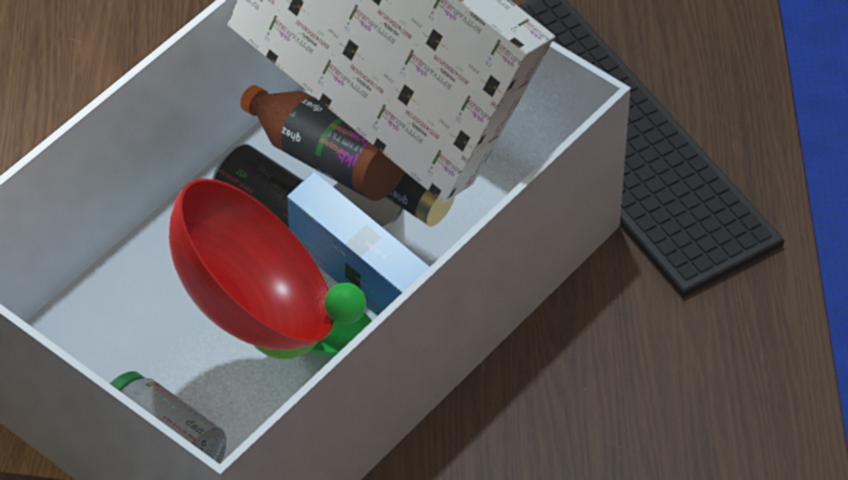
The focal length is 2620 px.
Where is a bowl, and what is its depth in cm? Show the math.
Position in the image: (246, 268)
Endpoints: (176, 201), (316, 341)
Size in the image = sqrt((316 - 176)^2 + (341 - 201)^2) = 198 px
Actual size ≈ 19.4 cm
Distance = focal length * actual size / size in the image = 2620 * 19.4 / 198 = 256.7 cm
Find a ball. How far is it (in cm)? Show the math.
Position in the image: (345, 303)
Endpoints: (325, 303), (365, 303)
Size in the image = 365 - 325 = 40 px
Actual size ≈ 3.8 cm
Distance = focal length * actual size / size in the image = 2620 * 3.8 / 40 = 248.9 cm
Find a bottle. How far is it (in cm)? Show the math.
Position in the image: (322, 141)
Endpoints: (306, 164), (334, 114)
Size in the image = sqrt((334 - 306)^2 + (164 - 114)^2) = 57 px
Actual size ≈ 5.9 cm
Distance = focal length * actual size / size in the image = 2620 * 5.9 / 57 = 271.2 cm
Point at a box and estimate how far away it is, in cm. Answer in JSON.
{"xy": [407, 73], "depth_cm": 255.2}
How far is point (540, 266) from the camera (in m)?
2.67
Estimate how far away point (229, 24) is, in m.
2.65
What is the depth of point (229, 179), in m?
2.76
